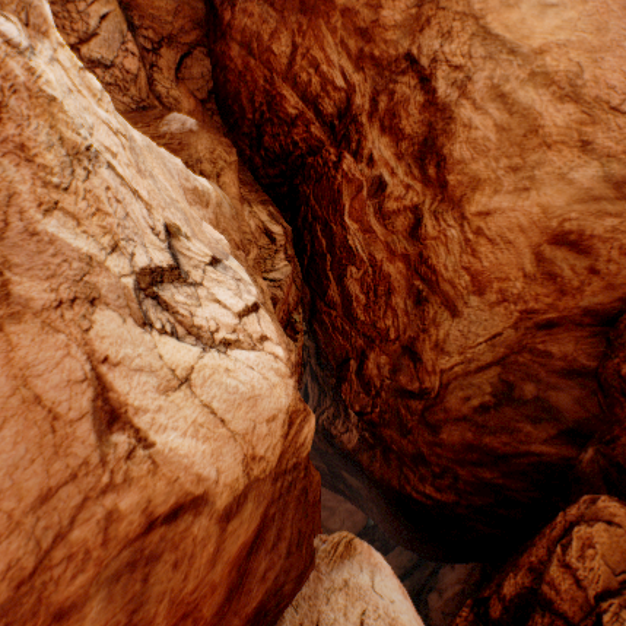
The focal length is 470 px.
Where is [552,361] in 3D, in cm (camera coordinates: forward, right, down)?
(1403, 715, 136)

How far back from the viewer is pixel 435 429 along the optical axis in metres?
15.6

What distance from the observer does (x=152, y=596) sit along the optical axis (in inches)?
205

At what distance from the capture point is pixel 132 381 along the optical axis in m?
5.44

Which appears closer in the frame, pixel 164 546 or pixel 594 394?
pixel 164 546

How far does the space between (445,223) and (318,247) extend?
19.2 feet

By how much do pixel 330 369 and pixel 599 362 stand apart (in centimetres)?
1011

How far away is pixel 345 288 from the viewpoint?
56.7 feet

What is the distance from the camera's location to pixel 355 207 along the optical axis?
16.0 m

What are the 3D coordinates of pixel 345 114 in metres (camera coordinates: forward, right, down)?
(15.92, 1.16, -7.09)

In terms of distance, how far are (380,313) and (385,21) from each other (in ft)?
30.5

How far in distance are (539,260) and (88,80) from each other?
1178 cm

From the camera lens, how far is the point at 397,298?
15.6 m

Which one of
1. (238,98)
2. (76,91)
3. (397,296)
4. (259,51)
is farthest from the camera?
(238,98)

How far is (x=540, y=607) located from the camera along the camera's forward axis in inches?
442

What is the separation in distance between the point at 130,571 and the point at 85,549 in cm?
69

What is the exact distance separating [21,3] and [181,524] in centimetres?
637

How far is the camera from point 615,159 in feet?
40.8

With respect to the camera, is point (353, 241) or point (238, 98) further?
point (238, 98)

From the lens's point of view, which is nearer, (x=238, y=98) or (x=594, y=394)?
(x=594, y=394)

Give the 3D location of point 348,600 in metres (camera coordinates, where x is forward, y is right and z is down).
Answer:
(7.03, 0.51, 4.01)

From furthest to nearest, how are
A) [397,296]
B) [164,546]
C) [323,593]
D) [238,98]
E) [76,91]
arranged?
[238,98]
[397,296]
[323,593]
[76,91]
[164,546]

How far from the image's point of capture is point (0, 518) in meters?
4.19
